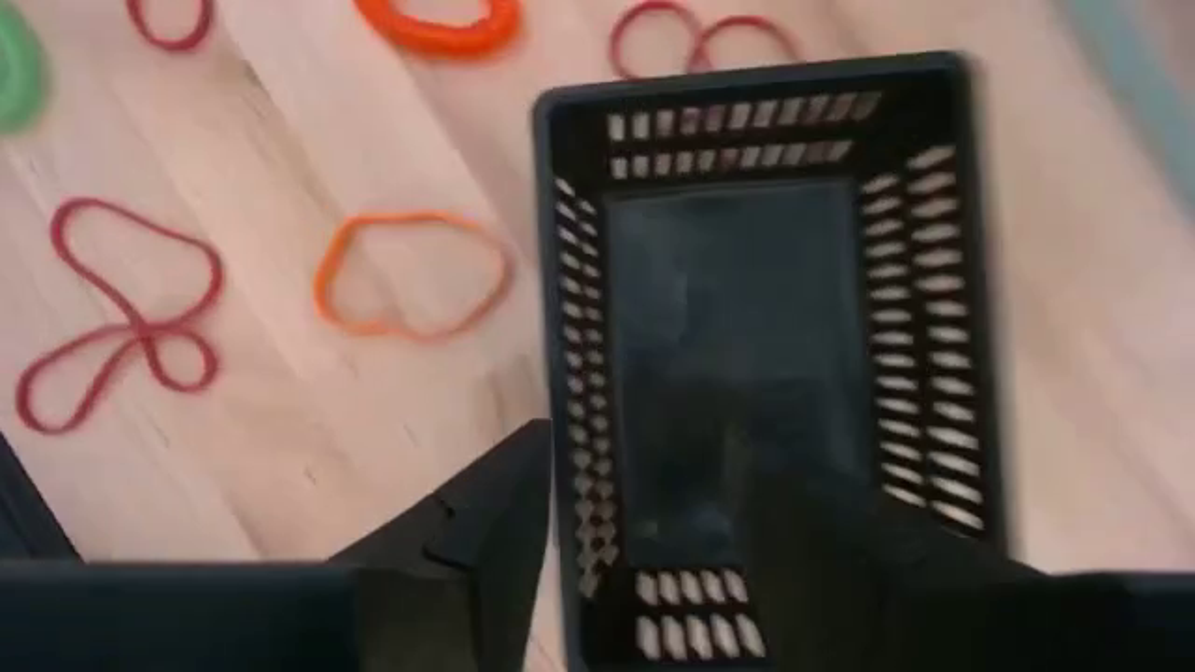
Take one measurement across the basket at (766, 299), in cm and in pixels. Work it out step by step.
Actual size: about 10.8 cm
Opposite edges: (552, 384), (989, 349)
Size in pixels = sqrt((989 - 552)^2 + (384 - 349)^2) = 438 px
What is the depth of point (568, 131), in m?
0.161
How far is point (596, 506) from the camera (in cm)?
17.6
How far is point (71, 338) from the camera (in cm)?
21.6
